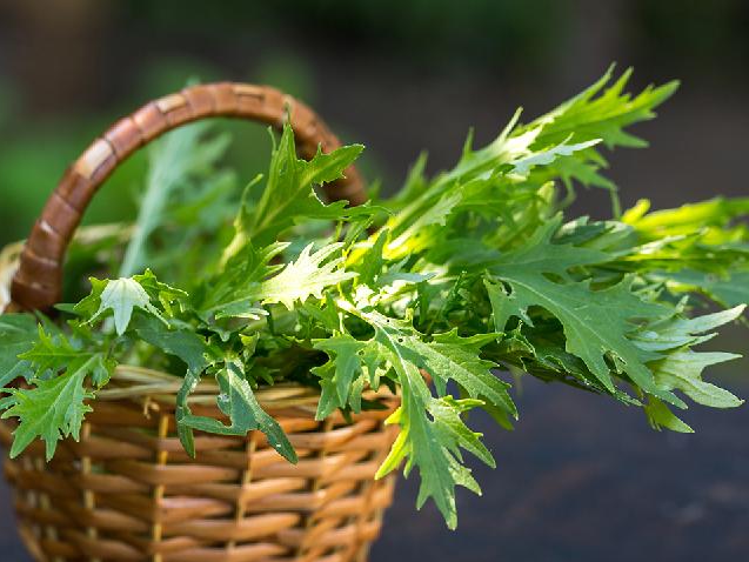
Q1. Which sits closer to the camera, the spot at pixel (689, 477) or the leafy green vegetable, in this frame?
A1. the leafy green vegetable

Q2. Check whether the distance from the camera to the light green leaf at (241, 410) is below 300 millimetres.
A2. no

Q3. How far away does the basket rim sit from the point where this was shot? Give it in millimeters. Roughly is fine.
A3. approximately 660 millimetres

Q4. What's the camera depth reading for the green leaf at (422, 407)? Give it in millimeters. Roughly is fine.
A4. approximately 624 millimetres

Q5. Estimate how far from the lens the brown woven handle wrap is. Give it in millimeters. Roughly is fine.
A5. approximately 708 millimetres

